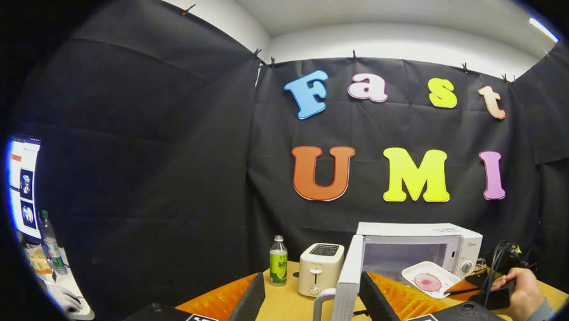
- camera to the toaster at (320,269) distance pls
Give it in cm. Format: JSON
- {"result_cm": 47.6}
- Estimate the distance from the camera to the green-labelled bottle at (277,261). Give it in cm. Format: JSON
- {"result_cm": 56.0}
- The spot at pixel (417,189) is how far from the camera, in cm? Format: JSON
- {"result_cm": 77.2}
